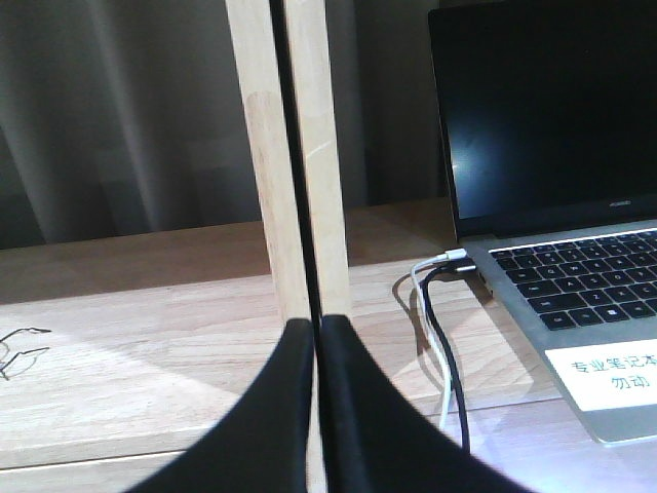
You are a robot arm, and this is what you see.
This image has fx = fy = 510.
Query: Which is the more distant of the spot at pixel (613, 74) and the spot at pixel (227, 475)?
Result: spot at pixel (613, 74)
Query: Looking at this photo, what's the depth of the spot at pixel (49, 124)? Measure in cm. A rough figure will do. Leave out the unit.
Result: 60
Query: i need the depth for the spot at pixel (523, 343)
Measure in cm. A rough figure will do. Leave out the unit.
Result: 35
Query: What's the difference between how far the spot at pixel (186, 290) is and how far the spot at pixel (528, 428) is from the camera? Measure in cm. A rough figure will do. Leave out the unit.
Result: 13
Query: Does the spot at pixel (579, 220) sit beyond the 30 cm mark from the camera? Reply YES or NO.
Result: YES
